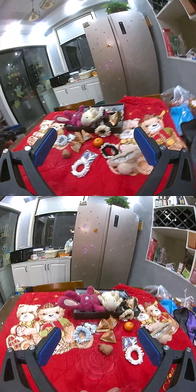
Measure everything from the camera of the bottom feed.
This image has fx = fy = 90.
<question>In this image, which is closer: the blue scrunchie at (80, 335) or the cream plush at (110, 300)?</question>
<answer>blue scrunchie</answer>
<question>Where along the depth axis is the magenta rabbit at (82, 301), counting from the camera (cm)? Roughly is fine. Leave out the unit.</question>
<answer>39</answer>
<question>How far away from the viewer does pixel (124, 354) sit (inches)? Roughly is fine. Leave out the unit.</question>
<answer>10</answer>
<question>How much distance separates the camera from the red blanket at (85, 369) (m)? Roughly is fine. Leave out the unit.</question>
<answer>0.20</answer>
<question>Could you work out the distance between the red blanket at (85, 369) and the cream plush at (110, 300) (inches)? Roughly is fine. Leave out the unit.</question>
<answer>10</answer>
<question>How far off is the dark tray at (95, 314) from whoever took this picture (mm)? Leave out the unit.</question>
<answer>367</answer>
